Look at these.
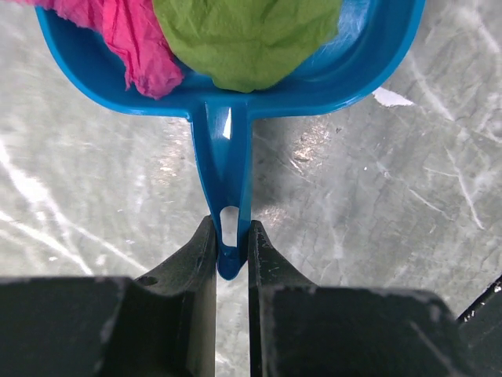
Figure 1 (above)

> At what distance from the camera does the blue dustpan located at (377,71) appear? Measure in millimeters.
97 mm.
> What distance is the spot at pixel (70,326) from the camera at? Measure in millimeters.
33 mm.
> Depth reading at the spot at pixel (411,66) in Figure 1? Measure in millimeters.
130 mm.
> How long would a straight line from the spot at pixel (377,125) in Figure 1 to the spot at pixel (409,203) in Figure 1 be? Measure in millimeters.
47 mm.
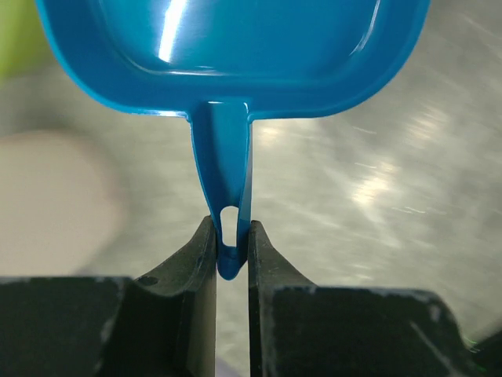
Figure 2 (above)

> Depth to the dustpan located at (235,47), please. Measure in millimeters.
110 mm.
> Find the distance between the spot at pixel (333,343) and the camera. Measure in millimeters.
31 mm.
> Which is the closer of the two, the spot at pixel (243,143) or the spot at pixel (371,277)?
The spot at pixel (243,143).
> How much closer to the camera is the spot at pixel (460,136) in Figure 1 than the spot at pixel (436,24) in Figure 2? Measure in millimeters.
60 mm.
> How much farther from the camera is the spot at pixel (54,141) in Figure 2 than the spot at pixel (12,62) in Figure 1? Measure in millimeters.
180 mm.
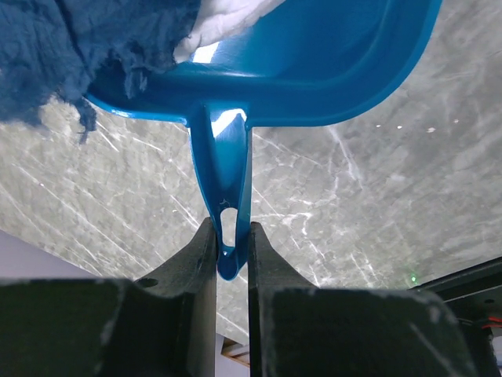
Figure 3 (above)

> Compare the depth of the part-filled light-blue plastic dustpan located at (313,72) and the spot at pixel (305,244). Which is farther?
The spot at pixel (305,244).
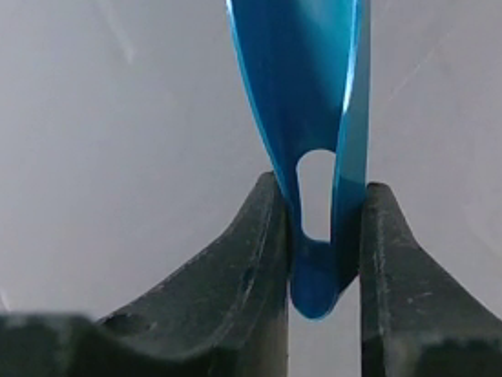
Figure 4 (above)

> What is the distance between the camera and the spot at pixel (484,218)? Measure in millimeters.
195 mm.
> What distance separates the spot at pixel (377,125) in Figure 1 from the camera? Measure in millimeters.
142 mm.
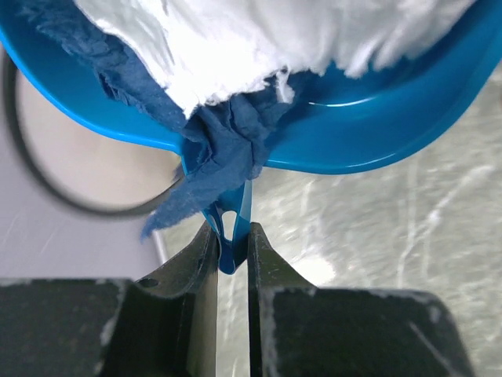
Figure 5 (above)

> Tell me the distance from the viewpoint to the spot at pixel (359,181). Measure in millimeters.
421 mm.
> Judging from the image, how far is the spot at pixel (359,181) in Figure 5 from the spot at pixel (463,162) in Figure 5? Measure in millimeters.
130 mm.
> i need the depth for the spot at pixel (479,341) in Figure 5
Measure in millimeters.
397 mm.
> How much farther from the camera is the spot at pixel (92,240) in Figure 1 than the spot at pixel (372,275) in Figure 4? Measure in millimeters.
78 mm.
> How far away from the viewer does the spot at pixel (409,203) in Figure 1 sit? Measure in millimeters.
158 mm.
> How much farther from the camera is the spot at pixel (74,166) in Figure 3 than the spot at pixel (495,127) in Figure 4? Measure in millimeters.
39 mm.
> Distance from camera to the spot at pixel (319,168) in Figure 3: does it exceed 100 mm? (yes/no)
Yes.
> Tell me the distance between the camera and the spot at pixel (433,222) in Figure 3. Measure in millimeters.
199 mm.
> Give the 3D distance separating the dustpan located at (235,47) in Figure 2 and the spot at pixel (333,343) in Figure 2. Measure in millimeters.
104 mm.
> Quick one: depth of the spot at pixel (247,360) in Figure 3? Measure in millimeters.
451 mm.
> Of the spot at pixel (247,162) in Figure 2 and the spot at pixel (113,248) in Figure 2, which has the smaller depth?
The spot at pixel (247,162) in Figure 2.
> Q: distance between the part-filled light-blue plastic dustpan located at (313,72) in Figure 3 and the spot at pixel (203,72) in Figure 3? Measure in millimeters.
39 mm.
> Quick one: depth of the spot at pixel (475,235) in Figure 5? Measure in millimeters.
391 mm.
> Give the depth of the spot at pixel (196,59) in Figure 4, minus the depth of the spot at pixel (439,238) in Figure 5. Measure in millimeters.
-220 mm.
